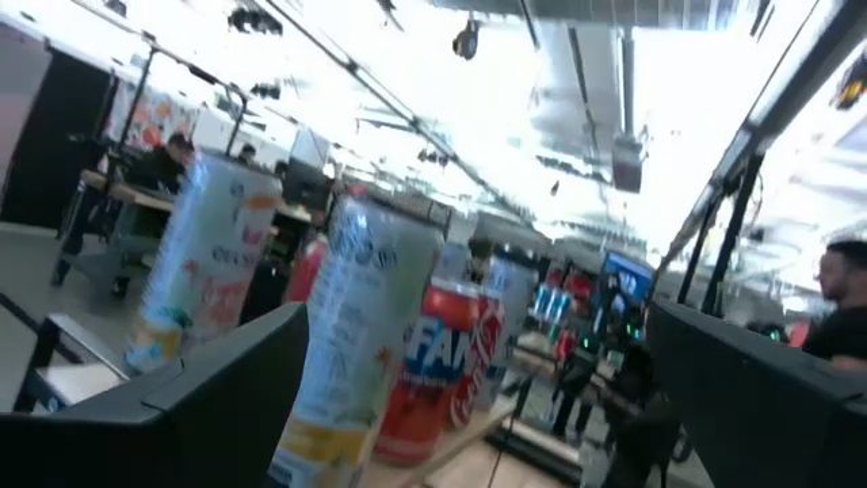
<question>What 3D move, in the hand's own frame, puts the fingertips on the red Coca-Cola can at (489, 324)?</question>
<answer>right 3.4 cm; down 13.3 cm; forward 23.2 cm</answer>
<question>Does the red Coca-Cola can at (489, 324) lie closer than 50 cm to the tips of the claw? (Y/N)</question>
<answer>Y</answer>
